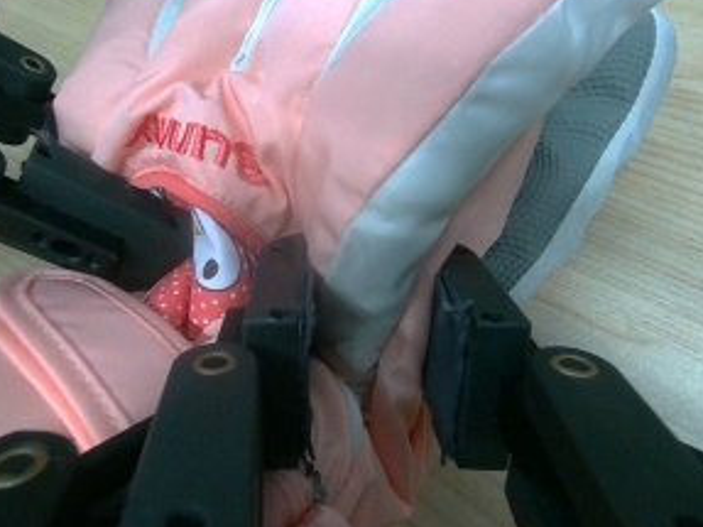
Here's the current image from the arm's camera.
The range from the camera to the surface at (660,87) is 13.6 centimetres.
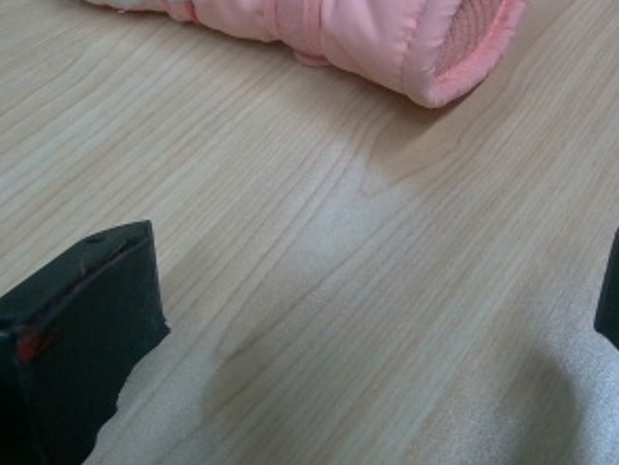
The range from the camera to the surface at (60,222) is 14.1 centimetres.
